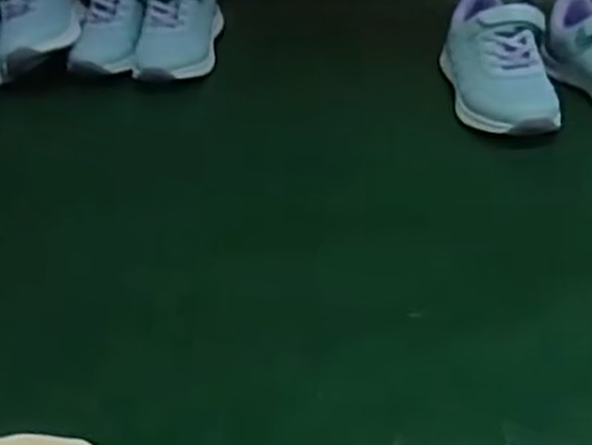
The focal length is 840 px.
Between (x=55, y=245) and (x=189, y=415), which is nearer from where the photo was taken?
(x=189, y=415)

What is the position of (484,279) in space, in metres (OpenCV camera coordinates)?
(0.136, 0.042, 0.612)

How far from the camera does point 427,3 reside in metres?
1.045

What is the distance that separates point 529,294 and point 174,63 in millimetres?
457

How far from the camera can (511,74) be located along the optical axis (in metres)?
0.763

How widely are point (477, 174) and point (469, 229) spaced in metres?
0.060

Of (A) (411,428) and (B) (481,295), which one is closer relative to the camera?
(A) (411,428)

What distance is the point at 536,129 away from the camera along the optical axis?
746mm

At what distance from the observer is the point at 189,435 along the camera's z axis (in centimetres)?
52.1

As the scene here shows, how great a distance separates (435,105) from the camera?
0.813m

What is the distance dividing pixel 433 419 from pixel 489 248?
16.3cm

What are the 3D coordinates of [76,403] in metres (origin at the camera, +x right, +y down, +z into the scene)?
(-0.145, 0.119, 0.544)

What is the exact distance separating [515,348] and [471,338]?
3.0 centimetres

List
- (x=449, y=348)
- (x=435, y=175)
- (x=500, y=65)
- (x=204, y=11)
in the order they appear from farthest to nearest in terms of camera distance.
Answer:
(x=204, y=11) > (x=500, y=65) > (x=435, y=175) > (x=449, y=348)

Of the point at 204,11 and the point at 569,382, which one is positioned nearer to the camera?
the point at 569,382

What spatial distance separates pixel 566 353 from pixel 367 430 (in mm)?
141

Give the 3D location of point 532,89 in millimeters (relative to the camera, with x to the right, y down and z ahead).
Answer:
(211, -119, 759)

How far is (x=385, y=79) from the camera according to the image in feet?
2.901

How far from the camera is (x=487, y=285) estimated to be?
60.7 cm

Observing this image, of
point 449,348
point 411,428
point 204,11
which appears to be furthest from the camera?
point 204,11

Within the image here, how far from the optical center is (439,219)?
0.658 m

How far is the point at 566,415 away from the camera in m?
0.511

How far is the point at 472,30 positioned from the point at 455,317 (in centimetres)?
33.5
